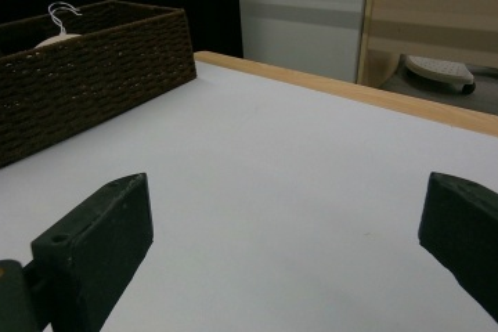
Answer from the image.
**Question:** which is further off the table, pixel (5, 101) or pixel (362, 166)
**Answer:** pixel (5, 101)

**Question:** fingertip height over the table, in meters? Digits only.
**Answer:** 0.144

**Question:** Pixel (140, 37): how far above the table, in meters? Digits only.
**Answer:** 0.099

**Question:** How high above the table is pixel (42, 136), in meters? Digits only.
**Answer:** 0.021

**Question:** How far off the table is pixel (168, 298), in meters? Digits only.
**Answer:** 0.000

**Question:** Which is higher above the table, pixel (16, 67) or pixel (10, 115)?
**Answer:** pixel (16, 67)

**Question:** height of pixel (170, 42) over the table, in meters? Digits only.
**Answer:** 0.078

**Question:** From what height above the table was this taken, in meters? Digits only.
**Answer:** 0.220

